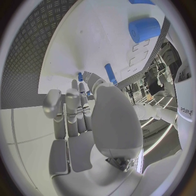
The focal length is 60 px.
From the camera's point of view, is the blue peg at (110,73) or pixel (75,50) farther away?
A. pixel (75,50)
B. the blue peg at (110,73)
B
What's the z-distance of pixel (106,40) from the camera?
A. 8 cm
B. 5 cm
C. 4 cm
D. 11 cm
A
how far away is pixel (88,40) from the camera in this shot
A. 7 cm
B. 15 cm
A
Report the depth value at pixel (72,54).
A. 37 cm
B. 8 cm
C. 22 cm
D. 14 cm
B
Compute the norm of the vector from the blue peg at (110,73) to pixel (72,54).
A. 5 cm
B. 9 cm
B
